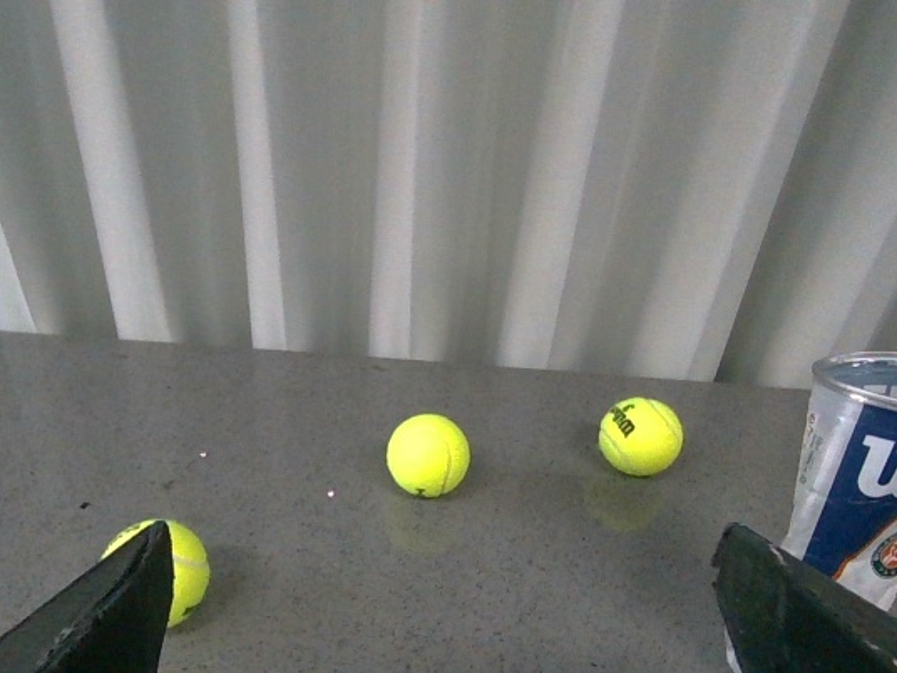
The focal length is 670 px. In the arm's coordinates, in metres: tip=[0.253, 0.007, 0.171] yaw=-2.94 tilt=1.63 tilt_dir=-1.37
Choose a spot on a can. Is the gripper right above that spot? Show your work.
Can: pixel (861, 477)
Spot straight below the gripper: below the picture
Offset right in the picture ≈ 0.228 m
Offset up in the picture ≈ 0.190 m
Picture right, in the arm's axes = (cos(yaw), sin(yaw)) = (cos(-2.94), sin(-2.94)) = (-0.980, -0.200)
Picture up, in the arm's axes = (-sin(yaw), cos(yaw)) = (0.200, -0.980)
Move = offset right × picture right + offset up × picture up = 0.228 × (-0.980, -0.200) + 0.190 × (0.200, -0.980) = (-0.185, -0.232) m
New position = tip + move = (0.253, 0.007) + (-0.185, -0.232) = (0.068, -0.225) m
Length of the move = √((-0.185)² + (-0.232)²) = 0.297 m
Lined up (within 0.02 m)? 0.297 ≥ 0.02, so no
